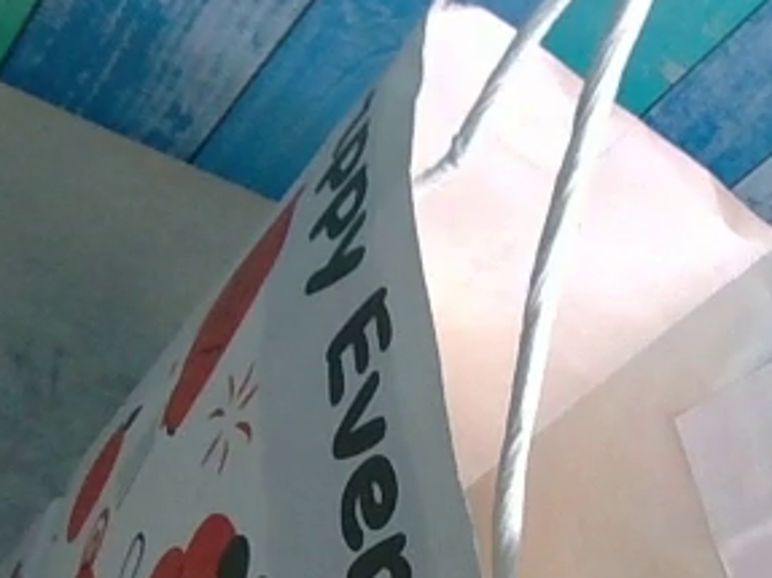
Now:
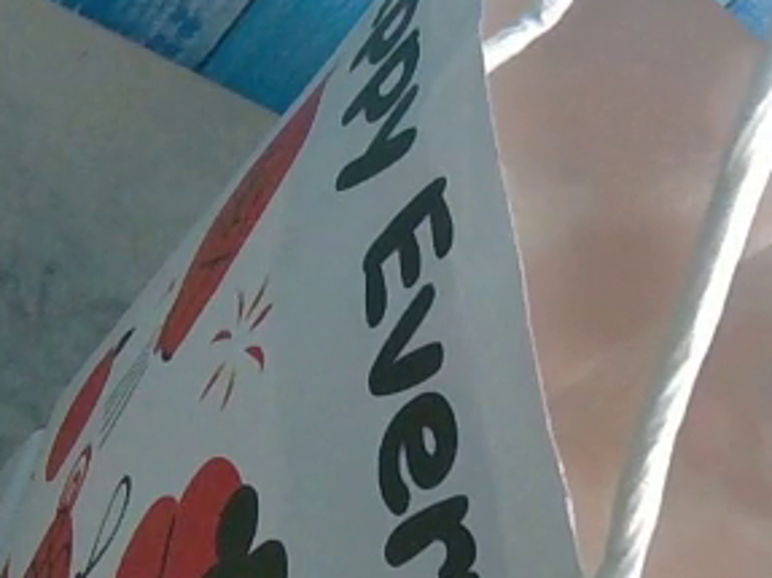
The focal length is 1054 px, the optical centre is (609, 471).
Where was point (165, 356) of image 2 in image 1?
[170, 430]
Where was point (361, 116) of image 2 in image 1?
[324, 234]
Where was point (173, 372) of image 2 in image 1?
[177, 444]
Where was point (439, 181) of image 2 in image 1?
[381, 290]
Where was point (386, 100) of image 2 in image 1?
[342, 222]
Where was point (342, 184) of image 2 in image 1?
[310, 288]
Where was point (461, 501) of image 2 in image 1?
[400, 537]
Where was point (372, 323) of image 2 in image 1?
[334, 402]
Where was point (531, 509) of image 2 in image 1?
[450, 540]
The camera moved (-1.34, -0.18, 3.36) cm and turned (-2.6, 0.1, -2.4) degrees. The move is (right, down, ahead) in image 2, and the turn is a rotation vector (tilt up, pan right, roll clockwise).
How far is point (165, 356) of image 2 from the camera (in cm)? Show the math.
Same point in image 1: (170, 430)
Lens distortion: small
Without the rotation = (170, 430) rotated by (2.6, -0.1, 2.4) degrees = (170, 363)
Shift in y = 363 - 356 = 7 px, too small to triangulate
Estimated depth ≈ 18.9 cm
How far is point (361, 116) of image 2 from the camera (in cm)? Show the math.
Same point in image 1: (324, 234)
Lens distortion: small
Without the rotation = (324, 234) rotated by (2.6, -0.1, 2.4) degrees = (330, 171)
Shift in y = 171 - 116 = 55 px
Pixels from centre = 171 - 471 = -300 px
Depth = (focal length * move down - pixels from centre * move ahead) / shift = (1054 * (-0.18) - (-300) * 3.36) / 55 = (-189.72 - (-1008)) / 55 = 818.28 / 55 = 14.9 cm
